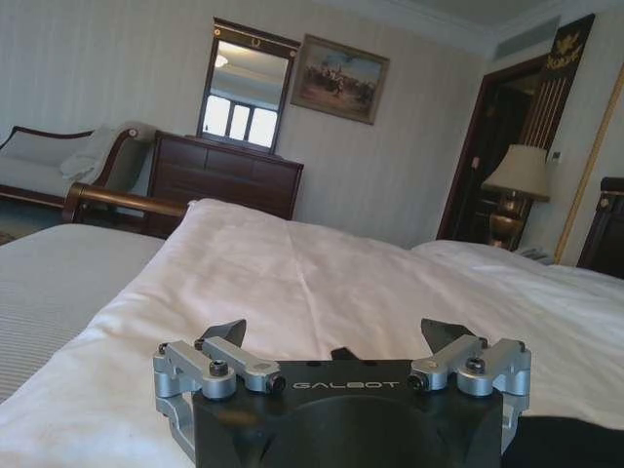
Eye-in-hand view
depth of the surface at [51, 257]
42.5 in
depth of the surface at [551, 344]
31.6 in
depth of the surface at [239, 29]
126.1 in
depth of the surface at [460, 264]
60.7 in
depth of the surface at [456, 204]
148.5 in
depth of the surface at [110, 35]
123.2 in
